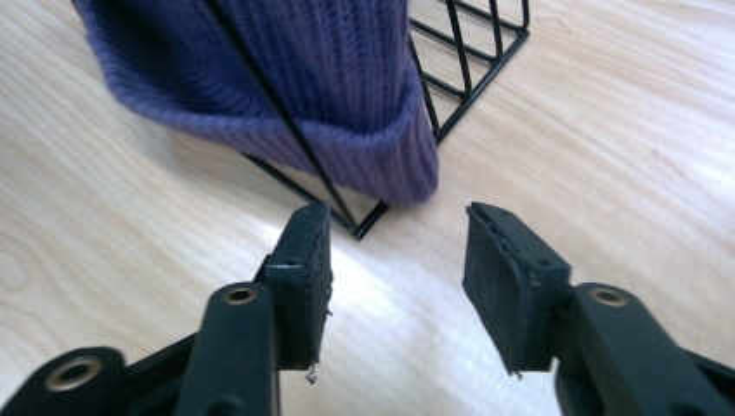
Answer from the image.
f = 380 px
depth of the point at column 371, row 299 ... 154 mm.
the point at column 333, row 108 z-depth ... 121 mm.
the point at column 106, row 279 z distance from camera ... 160 mm.
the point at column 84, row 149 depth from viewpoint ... 189 mm.
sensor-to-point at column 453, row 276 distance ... 158 mm.
